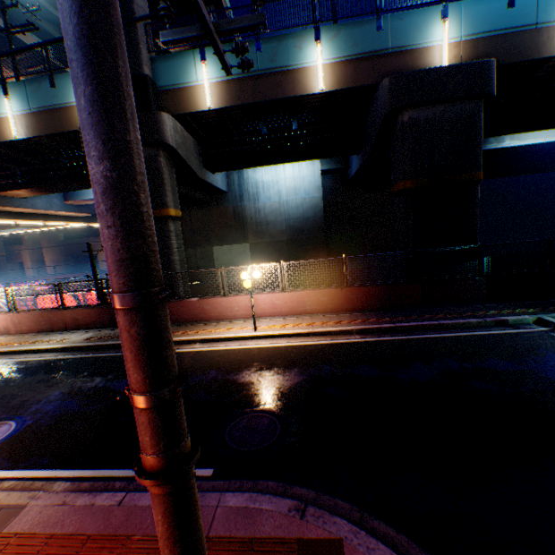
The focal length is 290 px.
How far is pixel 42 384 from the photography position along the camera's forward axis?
325 inches

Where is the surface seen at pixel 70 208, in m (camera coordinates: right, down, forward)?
(-17.56, -5.92, 24.31)

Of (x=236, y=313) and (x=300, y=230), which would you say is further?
(x=300, y=230)

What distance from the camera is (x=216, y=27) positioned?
9.05 ft

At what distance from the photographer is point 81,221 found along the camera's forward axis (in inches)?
1071

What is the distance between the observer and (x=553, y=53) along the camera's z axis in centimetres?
1157

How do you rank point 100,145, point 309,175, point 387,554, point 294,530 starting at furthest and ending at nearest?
point 309,175 → point 294,530 → point 387,554 → point 100,145

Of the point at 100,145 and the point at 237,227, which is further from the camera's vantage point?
the point at 237,227

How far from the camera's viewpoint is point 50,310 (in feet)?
43.2

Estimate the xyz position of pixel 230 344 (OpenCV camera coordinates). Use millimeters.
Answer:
(-1622, 2304, 9939)

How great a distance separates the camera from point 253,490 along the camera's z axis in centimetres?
408

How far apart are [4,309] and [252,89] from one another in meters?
46.9

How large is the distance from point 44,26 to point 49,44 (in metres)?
34.7

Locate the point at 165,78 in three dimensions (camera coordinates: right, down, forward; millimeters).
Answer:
(-5112, -9106, 13105)

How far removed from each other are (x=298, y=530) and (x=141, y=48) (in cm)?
1697

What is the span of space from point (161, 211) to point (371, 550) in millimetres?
13554

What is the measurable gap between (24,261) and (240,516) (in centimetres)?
7862

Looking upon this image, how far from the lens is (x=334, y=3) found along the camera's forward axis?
1252cm

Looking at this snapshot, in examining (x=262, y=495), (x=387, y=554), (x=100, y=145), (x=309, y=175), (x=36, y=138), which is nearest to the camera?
(x=100, y=145)

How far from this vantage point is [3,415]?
6776mm

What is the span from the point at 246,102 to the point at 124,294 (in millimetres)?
14304

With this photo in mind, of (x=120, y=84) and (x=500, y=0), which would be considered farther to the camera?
(x=500, y=0)

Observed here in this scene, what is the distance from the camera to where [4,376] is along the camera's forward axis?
359 inches
